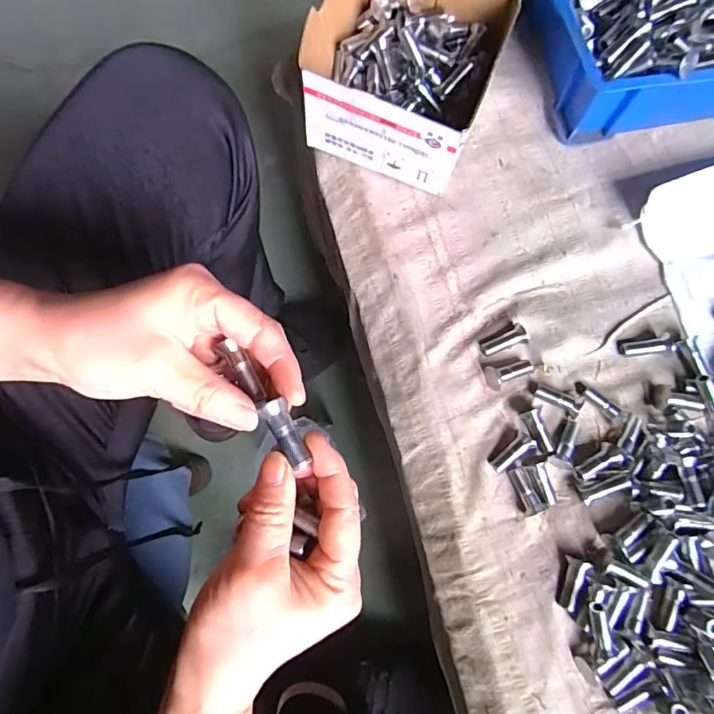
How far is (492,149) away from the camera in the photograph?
447 mm

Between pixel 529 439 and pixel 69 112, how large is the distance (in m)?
0.404

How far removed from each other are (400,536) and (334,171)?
1.535ft

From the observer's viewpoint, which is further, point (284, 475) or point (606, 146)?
point (606, 146)

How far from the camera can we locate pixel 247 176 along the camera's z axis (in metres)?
0.394

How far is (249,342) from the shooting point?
240 mm

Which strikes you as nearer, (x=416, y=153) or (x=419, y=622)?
(x=416, y=153)

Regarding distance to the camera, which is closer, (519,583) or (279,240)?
(519,583)

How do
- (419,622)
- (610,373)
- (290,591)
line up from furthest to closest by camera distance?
(419,622), (610,373), (290,591)

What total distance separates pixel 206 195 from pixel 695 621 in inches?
17.73

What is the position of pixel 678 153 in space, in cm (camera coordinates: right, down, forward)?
(28.8, -18.2, 44.7)

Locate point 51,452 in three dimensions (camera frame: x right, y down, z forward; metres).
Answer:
(-0.236, 0.074, 0.384)

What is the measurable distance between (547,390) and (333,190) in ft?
0.810

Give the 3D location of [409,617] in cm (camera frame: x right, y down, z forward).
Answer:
(6.4, 32.0, 61.3)

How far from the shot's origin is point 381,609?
0.630m

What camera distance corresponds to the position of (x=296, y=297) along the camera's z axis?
0.740 m

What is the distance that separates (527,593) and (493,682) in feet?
0.212

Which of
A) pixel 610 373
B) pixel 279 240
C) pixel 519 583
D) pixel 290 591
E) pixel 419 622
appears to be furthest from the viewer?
pixel 279 240

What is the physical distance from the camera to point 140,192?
0.346 metres

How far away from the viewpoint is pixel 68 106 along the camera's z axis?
350mm

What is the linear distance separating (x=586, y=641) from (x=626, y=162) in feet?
1.288

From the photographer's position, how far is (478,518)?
0.364 metres

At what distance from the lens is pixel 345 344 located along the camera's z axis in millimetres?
676
